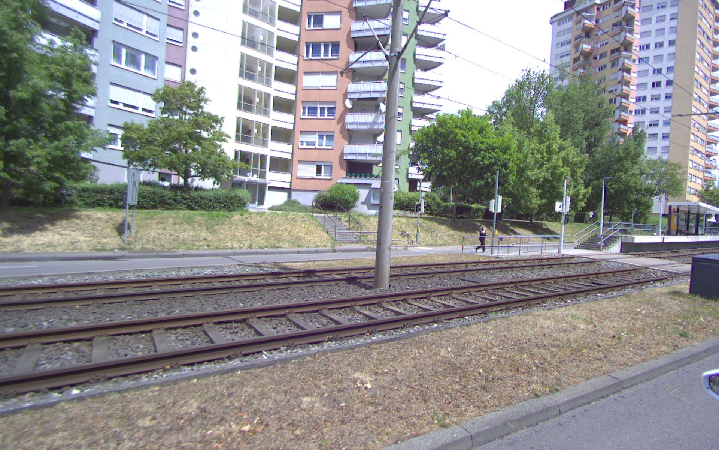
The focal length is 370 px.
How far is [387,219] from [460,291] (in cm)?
234

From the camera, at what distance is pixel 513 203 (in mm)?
32656

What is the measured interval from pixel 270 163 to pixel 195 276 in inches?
1191

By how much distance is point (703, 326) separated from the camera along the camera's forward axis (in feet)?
17.2

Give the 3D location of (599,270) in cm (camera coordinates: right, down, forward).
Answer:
(820, 143, 1275)

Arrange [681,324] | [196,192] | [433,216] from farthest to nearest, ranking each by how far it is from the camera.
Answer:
[433,216] → [196,192] → [681,324]

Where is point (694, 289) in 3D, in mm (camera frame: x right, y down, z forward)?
(6541, 1168, 7271)

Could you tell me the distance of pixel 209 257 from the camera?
13.3 metres

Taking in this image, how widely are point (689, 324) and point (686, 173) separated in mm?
100041

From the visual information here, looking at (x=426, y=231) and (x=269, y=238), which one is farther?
(x=426, y=231)

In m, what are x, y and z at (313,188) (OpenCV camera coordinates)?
(-4.71, -3.58, 35.50)

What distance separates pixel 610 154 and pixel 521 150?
102 ft

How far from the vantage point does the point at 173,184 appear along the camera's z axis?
1026 inches

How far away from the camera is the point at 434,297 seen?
25.5 ft

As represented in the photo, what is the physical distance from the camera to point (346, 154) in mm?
34559

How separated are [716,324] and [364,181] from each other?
2922 cm

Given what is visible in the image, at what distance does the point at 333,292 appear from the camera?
25.5 feet

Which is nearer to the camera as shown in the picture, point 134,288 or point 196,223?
point 134,288

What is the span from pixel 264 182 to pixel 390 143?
28.1 metres

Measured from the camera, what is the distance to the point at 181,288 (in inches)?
285

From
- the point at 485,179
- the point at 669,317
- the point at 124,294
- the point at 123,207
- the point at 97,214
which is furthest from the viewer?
the point at 485,179

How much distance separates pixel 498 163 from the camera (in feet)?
93.7
